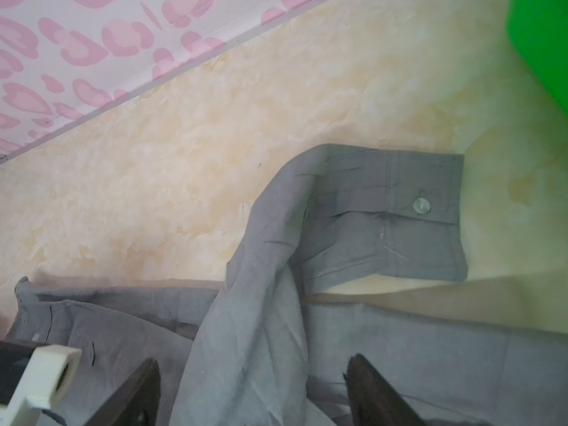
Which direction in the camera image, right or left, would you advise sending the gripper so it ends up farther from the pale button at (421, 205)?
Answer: left
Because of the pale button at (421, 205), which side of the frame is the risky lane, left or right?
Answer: right
